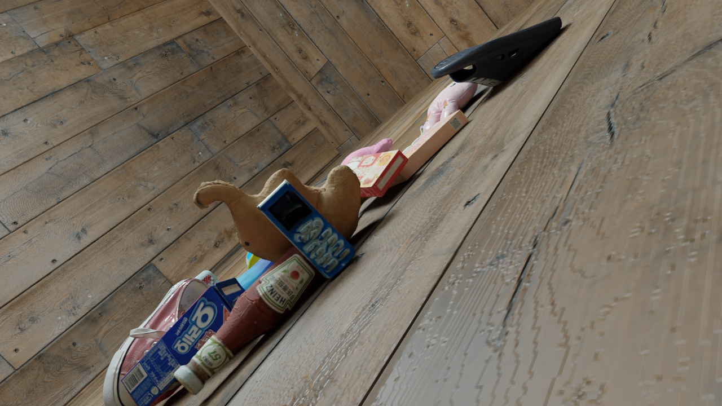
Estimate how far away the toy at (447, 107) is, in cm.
103.0
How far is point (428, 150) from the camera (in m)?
0.847
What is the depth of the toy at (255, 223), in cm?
67.8
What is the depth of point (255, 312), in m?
0.577
